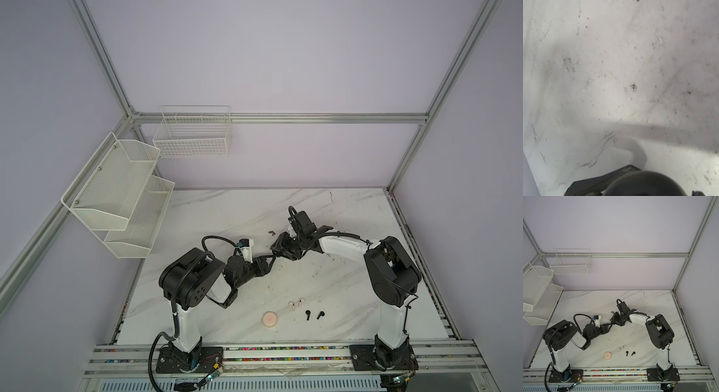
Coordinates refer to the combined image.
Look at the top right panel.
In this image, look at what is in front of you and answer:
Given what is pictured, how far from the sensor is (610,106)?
17.1 centimetres

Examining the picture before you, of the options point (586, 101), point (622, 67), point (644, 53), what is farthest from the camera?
point (586, 101)

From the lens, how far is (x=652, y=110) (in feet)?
0.440

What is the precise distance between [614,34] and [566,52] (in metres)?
0.083

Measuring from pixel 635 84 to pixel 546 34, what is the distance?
14.7cm

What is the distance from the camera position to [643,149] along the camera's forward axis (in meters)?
0.155

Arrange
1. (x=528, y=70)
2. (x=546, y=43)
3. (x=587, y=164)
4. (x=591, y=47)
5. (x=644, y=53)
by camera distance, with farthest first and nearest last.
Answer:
(x=528, y=70) > (x=587, y=164) > (x=546, y=43) > (x=591, y=47) > (x=644, y=53)

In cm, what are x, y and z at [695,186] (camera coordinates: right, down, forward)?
(5.6, 6.2, 12.3)

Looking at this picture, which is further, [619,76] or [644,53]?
[619,76]

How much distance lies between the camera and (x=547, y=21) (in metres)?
0.213

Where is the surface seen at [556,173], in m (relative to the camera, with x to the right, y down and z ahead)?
(-0.128, 0.144, 0.373)

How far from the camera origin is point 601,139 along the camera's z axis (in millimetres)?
202

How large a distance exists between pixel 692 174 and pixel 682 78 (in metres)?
0.068

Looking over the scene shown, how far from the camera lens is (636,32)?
12.5 centimetres

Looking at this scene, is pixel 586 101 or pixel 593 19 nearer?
pixel 593 19

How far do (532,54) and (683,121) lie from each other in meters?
0.242

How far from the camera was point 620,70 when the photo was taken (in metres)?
0.148

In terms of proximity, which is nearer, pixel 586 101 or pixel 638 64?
pixel 638 64

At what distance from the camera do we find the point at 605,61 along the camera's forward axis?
0.521ft

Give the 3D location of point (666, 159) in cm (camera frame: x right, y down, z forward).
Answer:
(3.7, 4.7, 13.8)

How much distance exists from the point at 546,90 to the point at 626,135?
164 mm

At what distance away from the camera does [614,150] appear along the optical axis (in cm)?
19.0

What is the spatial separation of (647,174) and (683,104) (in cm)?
5.1
